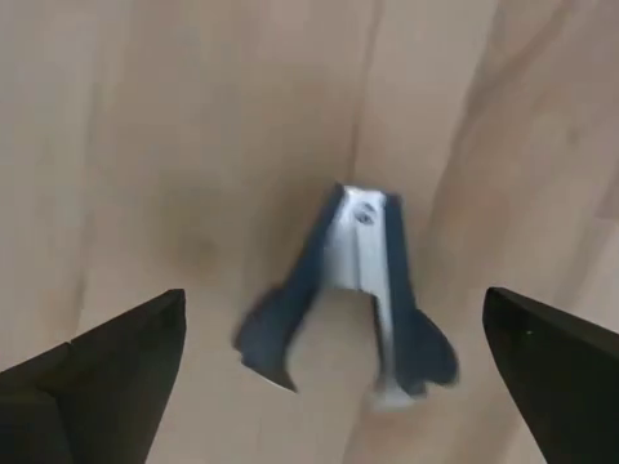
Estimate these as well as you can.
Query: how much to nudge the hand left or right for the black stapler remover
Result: 3 mm right.
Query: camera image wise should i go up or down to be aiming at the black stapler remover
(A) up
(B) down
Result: (A) up
